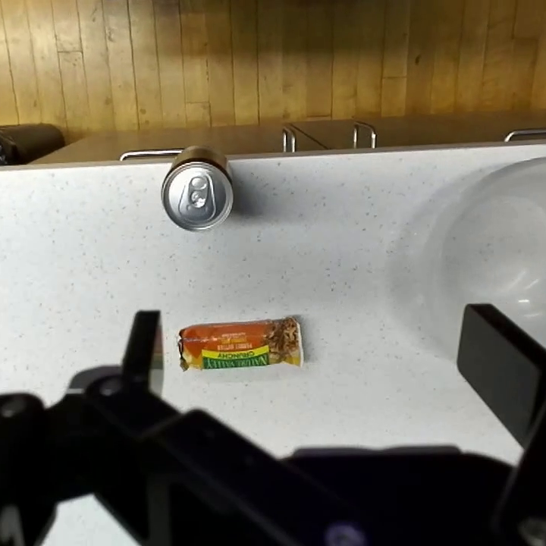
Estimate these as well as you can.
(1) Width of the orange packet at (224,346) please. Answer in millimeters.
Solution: ~44 millimeters
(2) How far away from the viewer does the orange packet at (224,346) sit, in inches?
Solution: ~21.5 inches
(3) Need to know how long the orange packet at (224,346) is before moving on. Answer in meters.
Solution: ~0.121 meters
